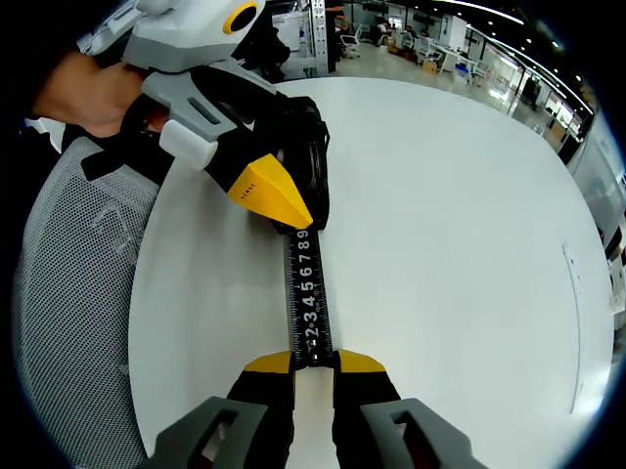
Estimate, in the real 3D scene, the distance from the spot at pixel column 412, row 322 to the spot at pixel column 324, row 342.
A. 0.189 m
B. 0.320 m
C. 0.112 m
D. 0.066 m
D
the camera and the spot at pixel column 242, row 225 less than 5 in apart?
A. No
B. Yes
A
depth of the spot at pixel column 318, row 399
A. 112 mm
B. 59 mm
A
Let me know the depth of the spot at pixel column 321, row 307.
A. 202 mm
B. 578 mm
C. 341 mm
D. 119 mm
D
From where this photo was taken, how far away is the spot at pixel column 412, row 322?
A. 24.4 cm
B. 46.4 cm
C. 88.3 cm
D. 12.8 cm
D
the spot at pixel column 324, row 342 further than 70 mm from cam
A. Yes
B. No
A
